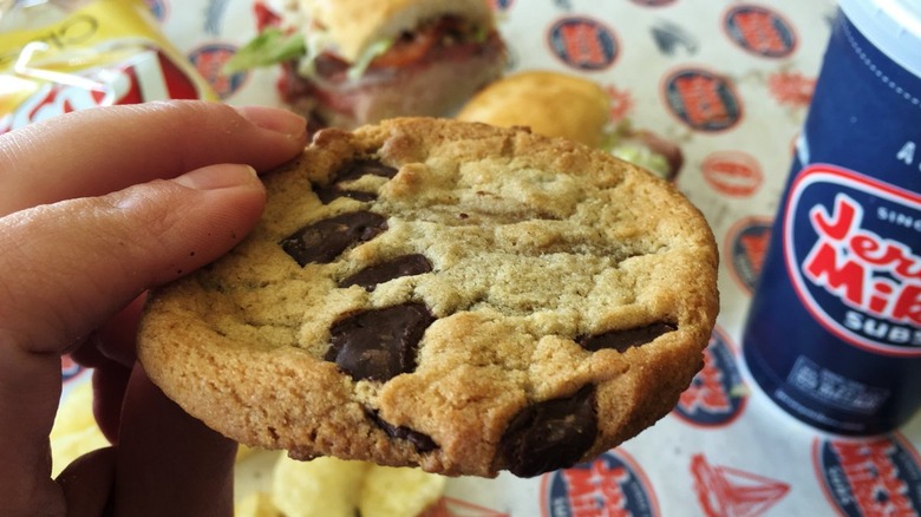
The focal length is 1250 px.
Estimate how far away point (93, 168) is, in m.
0.204
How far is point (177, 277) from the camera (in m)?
0.196
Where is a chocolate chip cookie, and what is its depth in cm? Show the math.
Position in the image: (445, 302)
Edges: (143, 335), (714, 279)
Size in pixels = √((714 − 143)² + (335 − 279)²) = 574 px
Physical size ≈ 8.8 cm
Distance = focal length × physical size / size in pixels = 1250 × 8.8 / 574 = 19.2 cm
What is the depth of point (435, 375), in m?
0.182
